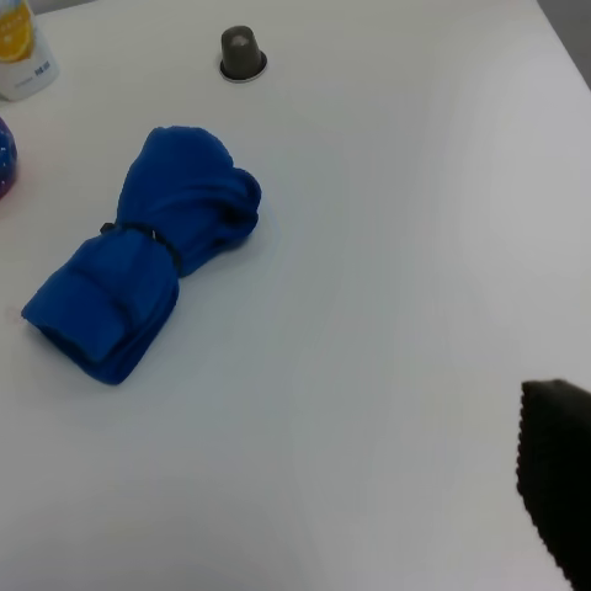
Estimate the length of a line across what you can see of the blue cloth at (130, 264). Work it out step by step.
Real size: about 14.4 cm
Opposite edges: (59, 347), (227, 152)
Size in the image = sqrt((227 - 59)^2 + (347 - 152)^2) = 257 px
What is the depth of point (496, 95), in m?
0.49
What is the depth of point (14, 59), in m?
0.52
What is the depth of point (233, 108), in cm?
51.2
